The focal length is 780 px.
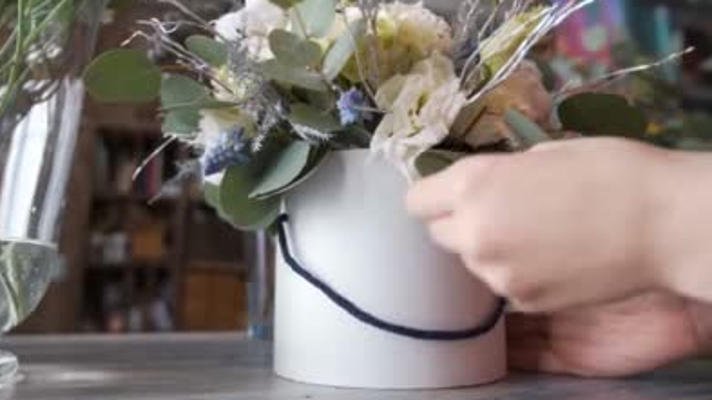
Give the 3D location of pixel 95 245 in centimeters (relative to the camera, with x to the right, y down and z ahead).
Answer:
(-118, 20, 352)

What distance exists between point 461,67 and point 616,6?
1.95m

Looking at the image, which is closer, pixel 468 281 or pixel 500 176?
pixel 500 176

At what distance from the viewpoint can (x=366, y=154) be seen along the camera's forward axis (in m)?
0.52

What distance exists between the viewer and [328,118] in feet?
1.68

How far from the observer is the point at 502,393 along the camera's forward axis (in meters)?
0.53

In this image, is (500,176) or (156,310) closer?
(500,176)

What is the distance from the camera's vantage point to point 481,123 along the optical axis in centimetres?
54

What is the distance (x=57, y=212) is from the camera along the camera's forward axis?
2.05ft

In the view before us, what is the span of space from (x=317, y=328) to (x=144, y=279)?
3.27 metres

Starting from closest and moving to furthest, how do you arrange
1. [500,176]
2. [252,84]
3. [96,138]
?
[500,176]
[252,84]
[96,138]

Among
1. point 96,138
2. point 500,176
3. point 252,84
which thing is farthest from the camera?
point 96,138

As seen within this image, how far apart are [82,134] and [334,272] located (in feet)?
1.10

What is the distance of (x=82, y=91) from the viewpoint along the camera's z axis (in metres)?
0.63

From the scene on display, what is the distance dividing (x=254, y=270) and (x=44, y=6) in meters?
0.38

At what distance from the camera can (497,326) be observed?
582 mm

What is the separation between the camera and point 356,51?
50cm

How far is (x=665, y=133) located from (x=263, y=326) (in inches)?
28.2

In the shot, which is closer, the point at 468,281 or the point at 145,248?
the point at 468,281

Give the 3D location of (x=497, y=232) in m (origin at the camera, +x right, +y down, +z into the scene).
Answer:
(0.07, 0.02, 0.38)

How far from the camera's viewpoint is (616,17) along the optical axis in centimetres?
229

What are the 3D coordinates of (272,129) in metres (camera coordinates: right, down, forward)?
(-0.06, -0.05, 0.54)

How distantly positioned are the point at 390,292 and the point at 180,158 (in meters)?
0.23
